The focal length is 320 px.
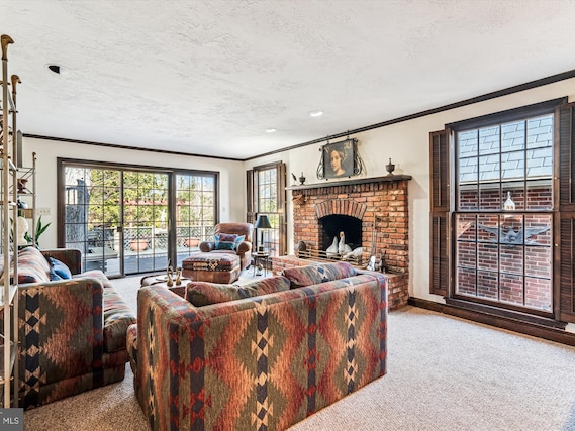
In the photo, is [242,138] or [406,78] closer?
[406,78]

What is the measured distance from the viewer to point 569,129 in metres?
2.86

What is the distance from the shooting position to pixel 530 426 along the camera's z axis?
1.81 m

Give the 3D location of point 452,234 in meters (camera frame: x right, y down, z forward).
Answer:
(1.89, 0.22, 3.70)

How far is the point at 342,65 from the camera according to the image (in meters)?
2.64

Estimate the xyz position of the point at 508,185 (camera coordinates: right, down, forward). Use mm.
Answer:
(2283, -313, 3343)

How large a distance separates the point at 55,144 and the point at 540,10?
19.7ft

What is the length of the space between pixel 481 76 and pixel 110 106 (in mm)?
3806

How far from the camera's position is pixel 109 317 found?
231 centimetres

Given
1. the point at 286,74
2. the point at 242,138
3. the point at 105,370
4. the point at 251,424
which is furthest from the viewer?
the point at 242,138

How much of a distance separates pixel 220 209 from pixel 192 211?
2.04 ft

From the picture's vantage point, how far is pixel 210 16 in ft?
6.36

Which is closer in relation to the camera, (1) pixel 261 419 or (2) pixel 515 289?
(1) pixel 261 419

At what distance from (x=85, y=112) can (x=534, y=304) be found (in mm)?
5301

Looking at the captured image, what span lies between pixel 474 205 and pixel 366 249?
1437mm

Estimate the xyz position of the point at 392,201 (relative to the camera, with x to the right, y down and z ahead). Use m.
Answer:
(1.36, -0.18, 4.14)

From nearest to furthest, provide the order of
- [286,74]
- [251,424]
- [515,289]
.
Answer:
[251,424]
[286,74]
[515,289]

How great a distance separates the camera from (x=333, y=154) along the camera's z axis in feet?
16.2

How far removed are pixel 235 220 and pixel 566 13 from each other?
234 inches

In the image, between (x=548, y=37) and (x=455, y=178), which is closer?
(x=548, y=37)

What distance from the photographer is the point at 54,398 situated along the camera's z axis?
6.34ft

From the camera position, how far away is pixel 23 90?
9.90 ft

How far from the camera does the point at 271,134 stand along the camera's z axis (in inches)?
194
